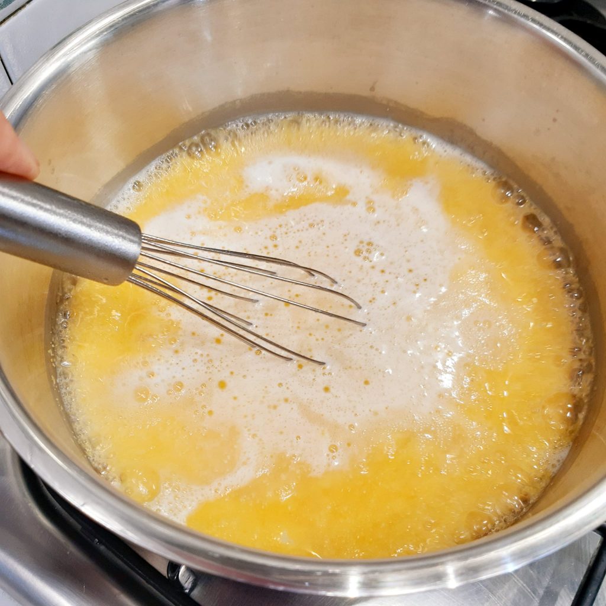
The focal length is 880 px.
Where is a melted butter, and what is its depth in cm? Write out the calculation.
Position in the image: (380, 387)
Edge pixels: (64, 358), (576, 344)
Apparent size = √((576 − 64)² + (358 − 344)²) = 512 px
Physical size ≈ 21.5 cm
Distance = focal length × physical size ÷ apparent size = 880 × 21.5 ÷ 512 = 37.0 cm
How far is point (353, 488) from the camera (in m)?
0.342
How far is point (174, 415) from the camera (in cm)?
35.6
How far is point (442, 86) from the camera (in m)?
0.398
